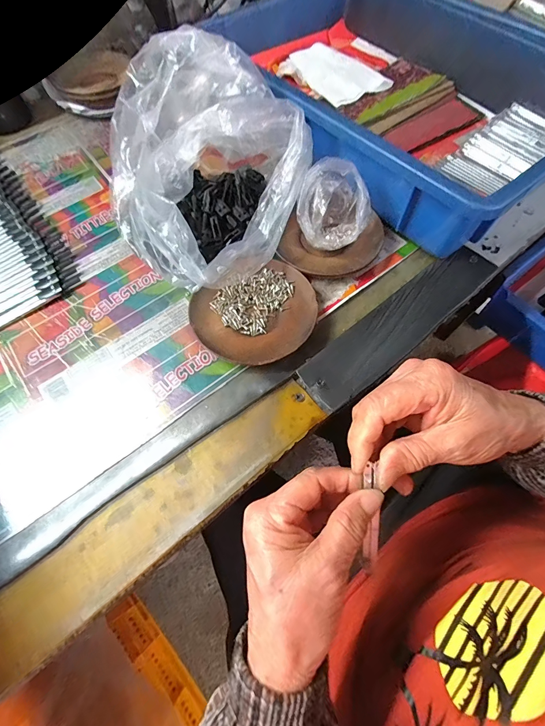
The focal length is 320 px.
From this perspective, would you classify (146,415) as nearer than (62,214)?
Yes

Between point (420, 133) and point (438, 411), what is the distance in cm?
39.7

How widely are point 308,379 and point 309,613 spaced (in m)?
0.160

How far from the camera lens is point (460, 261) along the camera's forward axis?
32.4cm

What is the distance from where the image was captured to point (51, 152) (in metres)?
0.421

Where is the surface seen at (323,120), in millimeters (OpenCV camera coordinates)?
(49, -235, 311)

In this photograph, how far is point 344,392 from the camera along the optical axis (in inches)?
10.71

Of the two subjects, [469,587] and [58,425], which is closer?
[469,587]

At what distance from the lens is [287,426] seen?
0.885 ft

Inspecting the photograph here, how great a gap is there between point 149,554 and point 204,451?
0.079 m

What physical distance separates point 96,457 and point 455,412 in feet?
0.873

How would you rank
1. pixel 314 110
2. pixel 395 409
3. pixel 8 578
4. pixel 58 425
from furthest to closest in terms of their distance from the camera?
pixel 314 110
pixel 58 425
pixel 8 578
pixel 395 409

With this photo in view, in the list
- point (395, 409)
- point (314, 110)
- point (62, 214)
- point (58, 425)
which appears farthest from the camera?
point (62, 214)

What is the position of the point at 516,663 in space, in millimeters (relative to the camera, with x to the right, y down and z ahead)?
(130, 160, 170)

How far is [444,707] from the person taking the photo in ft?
0.611

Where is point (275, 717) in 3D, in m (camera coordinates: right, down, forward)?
(0.002, 0.172, 0.156)

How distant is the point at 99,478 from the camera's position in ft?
0.829

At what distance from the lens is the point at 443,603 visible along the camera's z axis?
23.5cm

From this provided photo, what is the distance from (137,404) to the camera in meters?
0.279

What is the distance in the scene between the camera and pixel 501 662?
0.577ft

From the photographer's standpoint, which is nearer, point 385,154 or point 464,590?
point 464,590

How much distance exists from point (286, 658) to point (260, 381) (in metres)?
0.179

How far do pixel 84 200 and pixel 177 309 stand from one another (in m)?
0.201
